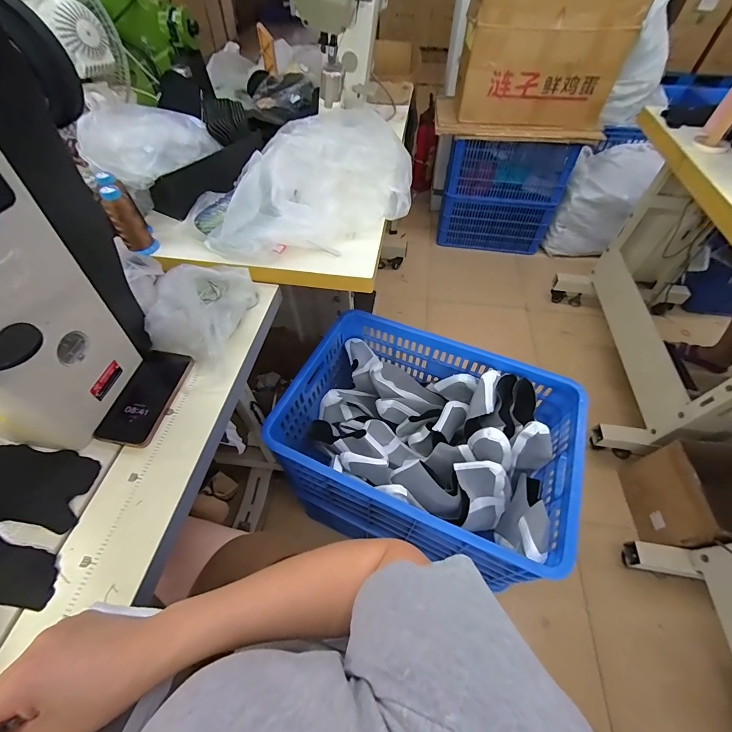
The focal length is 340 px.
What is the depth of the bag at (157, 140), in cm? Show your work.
Edges: (77, 122), (221, 148)
Physical span ≈ 30.4 cm
Apparent span = √((221 - 77)² + (148 - 122)²) = 146 px
Distance = focal length × physical span / apparent span = 340 × 30.4 / 146 = 70.8 cm
